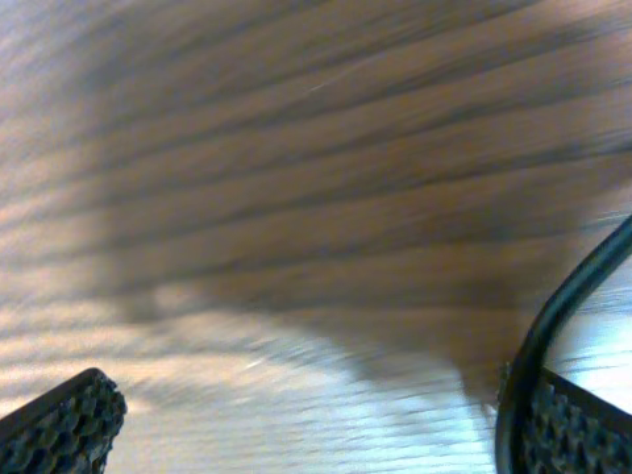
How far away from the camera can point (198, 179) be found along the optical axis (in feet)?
0.337

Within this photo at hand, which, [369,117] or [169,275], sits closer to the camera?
[369,117]

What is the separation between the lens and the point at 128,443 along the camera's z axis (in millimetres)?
129

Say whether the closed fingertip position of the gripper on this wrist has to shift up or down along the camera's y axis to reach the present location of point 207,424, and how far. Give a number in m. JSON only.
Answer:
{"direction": "down", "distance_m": 0.020}

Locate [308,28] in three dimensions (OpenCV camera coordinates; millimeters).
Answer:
(-2, -43, 89)

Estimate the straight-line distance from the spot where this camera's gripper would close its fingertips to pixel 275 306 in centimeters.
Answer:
2.1

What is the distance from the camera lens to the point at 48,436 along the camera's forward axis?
69mm

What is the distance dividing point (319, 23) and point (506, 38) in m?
0.037

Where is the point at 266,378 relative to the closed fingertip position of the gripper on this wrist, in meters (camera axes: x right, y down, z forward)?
(-0.010, 0.004, 0.017)

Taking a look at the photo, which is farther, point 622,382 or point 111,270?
point 111,270

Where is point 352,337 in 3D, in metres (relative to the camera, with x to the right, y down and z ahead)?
(0.009, 0.024, 0.103)

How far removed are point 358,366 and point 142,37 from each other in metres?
0.093

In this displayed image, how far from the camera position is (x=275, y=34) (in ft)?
0.297

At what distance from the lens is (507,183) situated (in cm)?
8.7

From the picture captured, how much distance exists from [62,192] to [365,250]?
0.270 ft

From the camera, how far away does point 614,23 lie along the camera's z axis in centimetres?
7.7

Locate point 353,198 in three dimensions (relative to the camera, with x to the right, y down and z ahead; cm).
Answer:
(0.8, -0.9, 9.5)

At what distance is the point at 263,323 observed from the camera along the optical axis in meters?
0.108

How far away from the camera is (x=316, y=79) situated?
0.091m

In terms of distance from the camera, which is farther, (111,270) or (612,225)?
(111,270)

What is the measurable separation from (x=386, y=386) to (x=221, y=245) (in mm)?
53

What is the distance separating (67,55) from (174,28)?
0.100 feet

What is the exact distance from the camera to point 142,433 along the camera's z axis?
0.416ft

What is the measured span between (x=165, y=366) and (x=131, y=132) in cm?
6.4

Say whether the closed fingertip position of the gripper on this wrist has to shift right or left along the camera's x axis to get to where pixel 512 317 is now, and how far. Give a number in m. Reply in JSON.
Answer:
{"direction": "right", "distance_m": 0.046}
